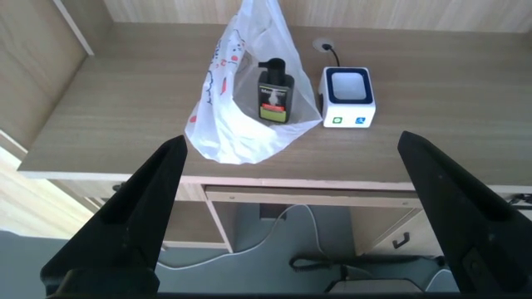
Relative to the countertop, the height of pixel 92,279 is 355 millimetres.
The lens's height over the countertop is 428 millimetres.
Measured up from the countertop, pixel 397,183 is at 0 millimetres.
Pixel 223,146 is 58 millimetres above the countertop.
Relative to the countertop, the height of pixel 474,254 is 344 millimetres.
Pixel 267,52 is 51 millimetres above the countertop.
